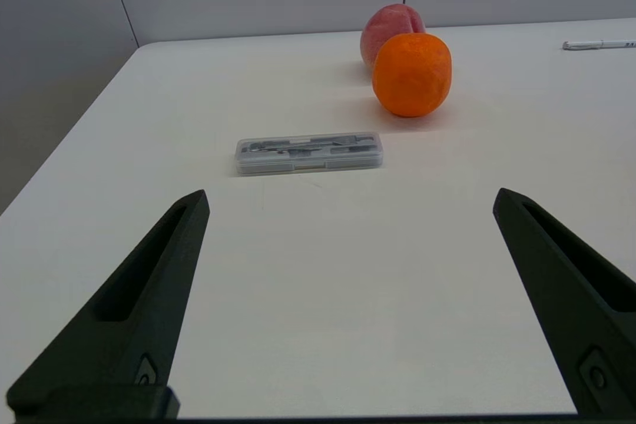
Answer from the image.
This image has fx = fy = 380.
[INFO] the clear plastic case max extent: 12.6 centimeters
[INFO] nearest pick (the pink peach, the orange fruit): the orange fruit
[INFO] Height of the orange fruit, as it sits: 7.0 centimeters
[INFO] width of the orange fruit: 7.2 centimeters
